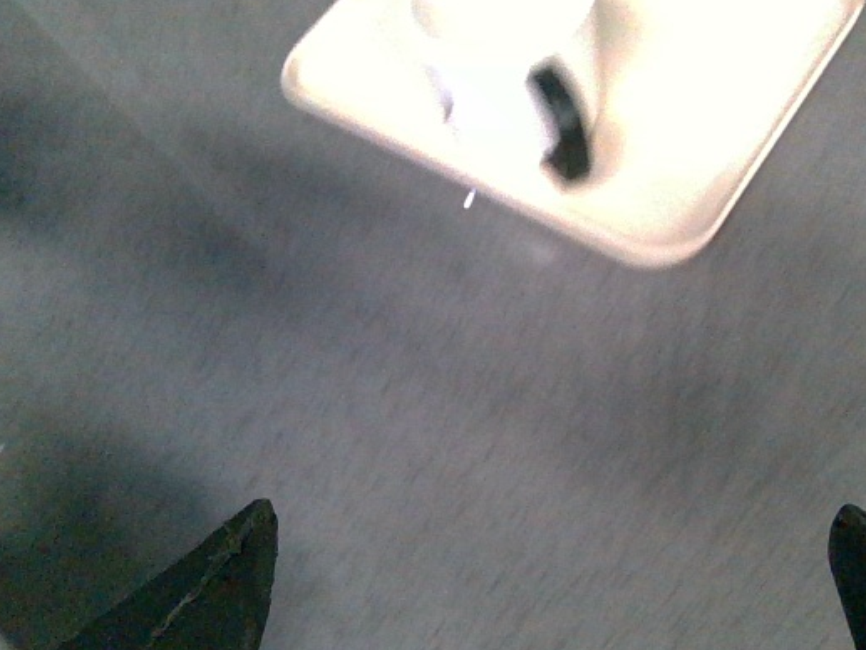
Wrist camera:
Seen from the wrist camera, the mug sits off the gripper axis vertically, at 1.3 inches up.
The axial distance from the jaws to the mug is 9.9 inches.
